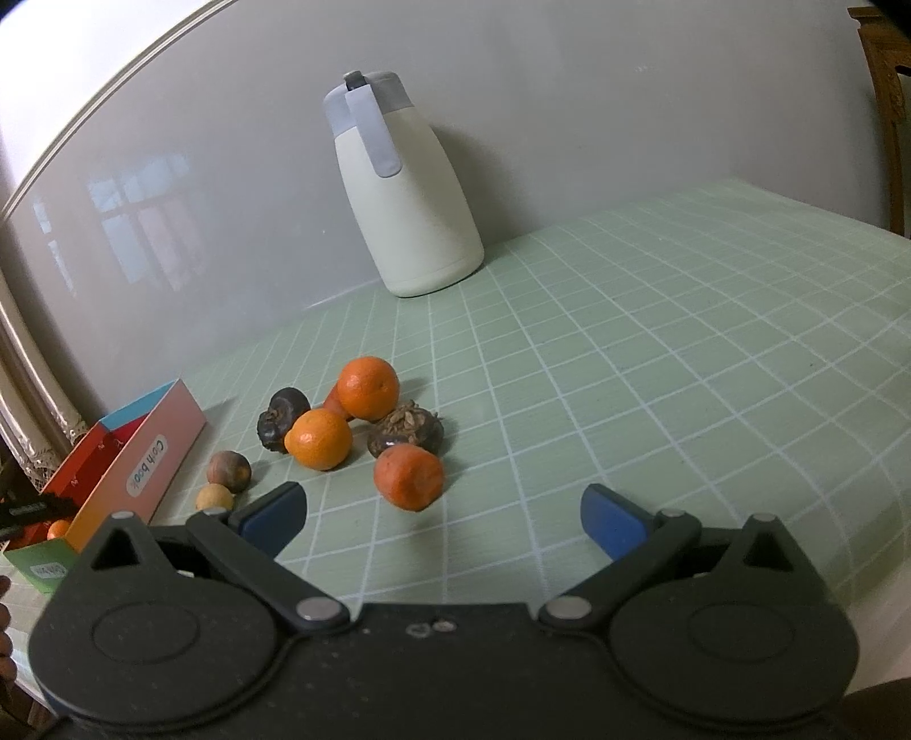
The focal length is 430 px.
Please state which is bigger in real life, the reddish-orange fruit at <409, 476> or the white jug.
The white jug
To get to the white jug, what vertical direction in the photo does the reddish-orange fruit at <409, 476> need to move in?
Up
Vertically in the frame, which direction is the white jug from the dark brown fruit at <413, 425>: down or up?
Up
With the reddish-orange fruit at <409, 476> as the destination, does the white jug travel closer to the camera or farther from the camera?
Closer
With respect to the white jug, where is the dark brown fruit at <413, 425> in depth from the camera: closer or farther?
Closer
